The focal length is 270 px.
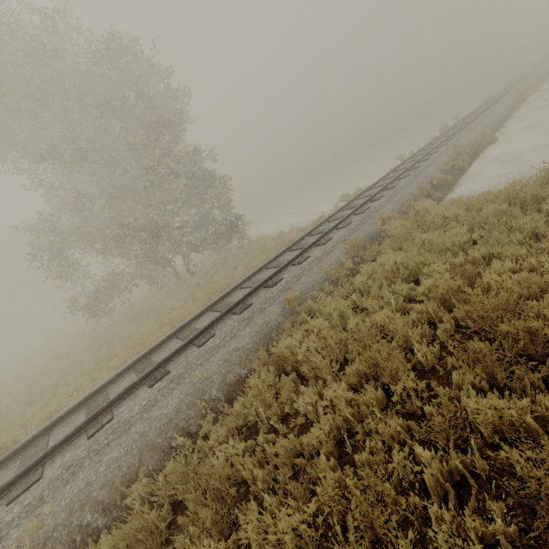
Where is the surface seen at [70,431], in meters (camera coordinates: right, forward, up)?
(-4.28, 5.76, -3.30)

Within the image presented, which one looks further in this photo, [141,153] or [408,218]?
[141,153]

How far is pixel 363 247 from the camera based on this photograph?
8656 millimetres

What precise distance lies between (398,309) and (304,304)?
220 cm

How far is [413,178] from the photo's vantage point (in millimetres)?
13078

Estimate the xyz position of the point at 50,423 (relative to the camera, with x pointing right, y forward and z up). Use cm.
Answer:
(-551, 674, -366)

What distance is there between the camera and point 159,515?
13.3 feet

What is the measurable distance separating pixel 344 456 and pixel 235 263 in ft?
47.2

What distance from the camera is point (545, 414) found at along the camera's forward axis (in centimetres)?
264

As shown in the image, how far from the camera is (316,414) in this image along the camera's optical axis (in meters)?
4.28

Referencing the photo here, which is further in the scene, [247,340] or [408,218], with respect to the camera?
[408,218]

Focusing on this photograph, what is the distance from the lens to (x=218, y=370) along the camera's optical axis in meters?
5.94

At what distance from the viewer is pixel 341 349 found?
5.09m

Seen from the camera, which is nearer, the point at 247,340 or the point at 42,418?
the point at 247,340

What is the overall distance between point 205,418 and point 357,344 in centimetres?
316

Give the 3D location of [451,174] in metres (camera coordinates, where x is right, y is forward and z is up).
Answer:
(7.84, 12.16, 4.43)

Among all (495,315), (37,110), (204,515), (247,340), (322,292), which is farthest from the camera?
(37,110)

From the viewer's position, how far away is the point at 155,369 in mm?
6824

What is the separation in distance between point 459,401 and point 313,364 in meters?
2.05

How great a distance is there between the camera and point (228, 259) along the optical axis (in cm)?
1738

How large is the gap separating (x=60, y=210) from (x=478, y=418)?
18.9m

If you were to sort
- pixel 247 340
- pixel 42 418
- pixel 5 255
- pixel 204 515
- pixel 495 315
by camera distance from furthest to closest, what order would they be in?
pixel 5 255, pixel 42 418, pixel 247 340, pixel 495 315, pixel 204 515
